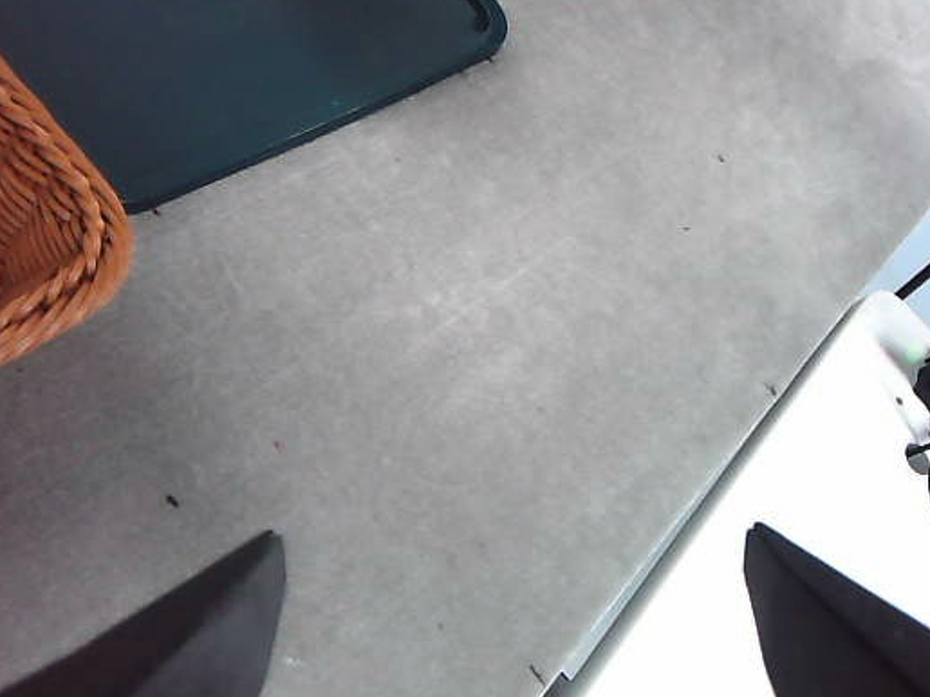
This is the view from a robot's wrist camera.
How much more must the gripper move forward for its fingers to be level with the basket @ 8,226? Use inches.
6.9 in
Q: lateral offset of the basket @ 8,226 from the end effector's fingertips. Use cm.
left 17.5 cm
